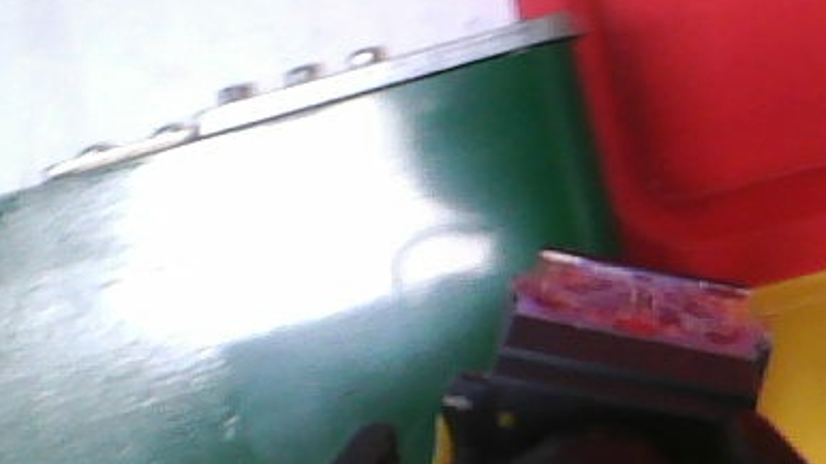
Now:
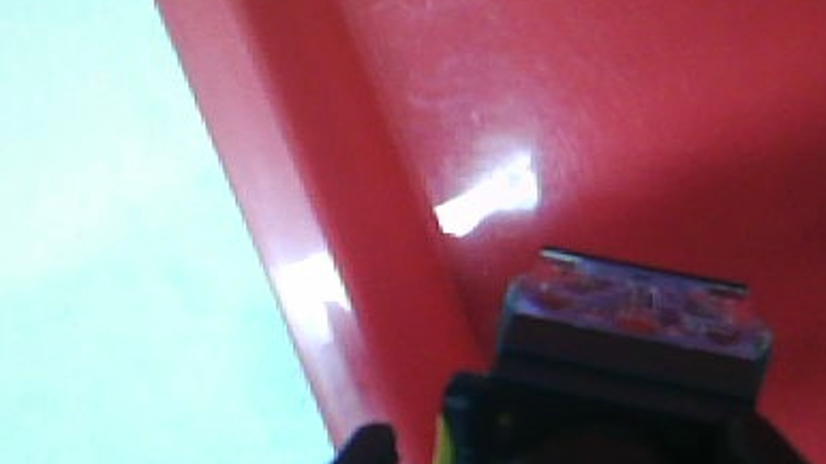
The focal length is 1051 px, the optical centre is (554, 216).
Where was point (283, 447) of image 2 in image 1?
[427, 22]
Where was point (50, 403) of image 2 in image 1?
out of view
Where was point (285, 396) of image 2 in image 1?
out of view
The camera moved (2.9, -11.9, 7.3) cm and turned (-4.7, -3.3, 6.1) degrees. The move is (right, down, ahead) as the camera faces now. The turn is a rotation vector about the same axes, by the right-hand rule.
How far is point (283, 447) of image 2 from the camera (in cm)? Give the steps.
Same point in image 1: (427, 22)
Lens distortion: small
With the camera's turn undone = (427, 22) rotated by (4.7, 3.3, -6.1) degrees = (462, -55)
Shift in y = -55 − 447 = -502 px
Pixels from centre = -55 − 216 = -271 px
Depth = (focal length × move down − pixels from centre × move ahead) ÷ shift = (1051 × (-11.9) − (-271) × 7.3) ÷ (-502) = (-12506.9 − (-1978.3)) ÷ (-502) = -10528.6 ÷ (-502) = 21.0 cm
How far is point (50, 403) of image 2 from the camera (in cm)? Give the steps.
Same point in image 1: out of view, so can't triangulate
Estimated depth ≈ 21.1 cm
